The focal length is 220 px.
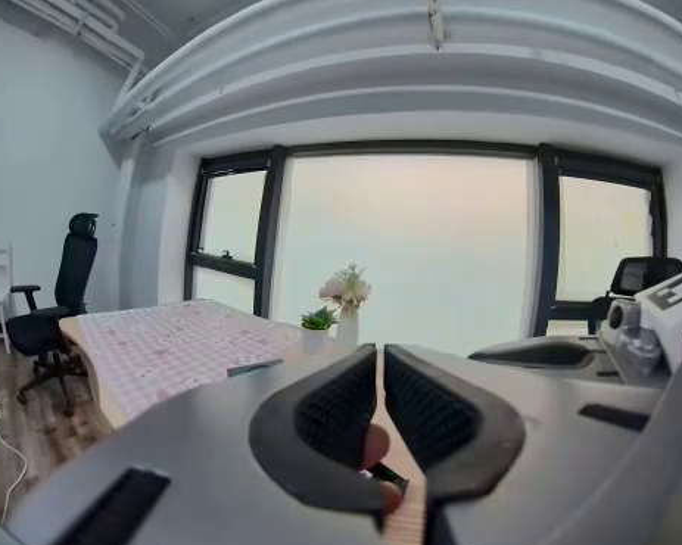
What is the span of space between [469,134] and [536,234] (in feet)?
2.15

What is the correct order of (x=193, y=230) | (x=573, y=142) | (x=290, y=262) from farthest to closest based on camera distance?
(x=193, y=230) > (x=290, y=262) > (x=573, y=142)

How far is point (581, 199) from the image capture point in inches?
29.19

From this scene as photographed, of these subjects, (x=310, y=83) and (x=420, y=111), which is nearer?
(x=420, y=111)

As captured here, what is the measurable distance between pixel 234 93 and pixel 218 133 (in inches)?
12.29

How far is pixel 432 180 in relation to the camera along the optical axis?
3.609ft

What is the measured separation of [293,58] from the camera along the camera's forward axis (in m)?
0.76

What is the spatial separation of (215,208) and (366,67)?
1.65 metres

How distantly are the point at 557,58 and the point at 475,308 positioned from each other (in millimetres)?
1314

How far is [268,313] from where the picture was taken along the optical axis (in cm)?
158.7

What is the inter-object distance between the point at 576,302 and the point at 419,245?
3.089 ft

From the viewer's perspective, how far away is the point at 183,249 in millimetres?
1867

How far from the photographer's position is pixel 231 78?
3.013 feet

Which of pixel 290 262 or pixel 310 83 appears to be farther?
pixel 290 262

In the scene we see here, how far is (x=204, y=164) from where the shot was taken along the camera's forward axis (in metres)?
1.79

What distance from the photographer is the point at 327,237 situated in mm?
1393

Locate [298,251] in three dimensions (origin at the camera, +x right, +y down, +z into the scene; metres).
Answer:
(-0.287, -0.139, 1.490)

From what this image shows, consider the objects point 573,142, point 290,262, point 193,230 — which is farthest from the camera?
point 193,230

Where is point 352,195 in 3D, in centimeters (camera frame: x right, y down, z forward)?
(6.4, -47.2, 130.2)

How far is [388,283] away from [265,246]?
836 millimetres

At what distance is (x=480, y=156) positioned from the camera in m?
0.97

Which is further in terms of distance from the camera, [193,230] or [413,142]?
[193,230]

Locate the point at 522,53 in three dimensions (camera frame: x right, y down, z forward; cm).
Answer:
(73.4, -90.8, 45.8)
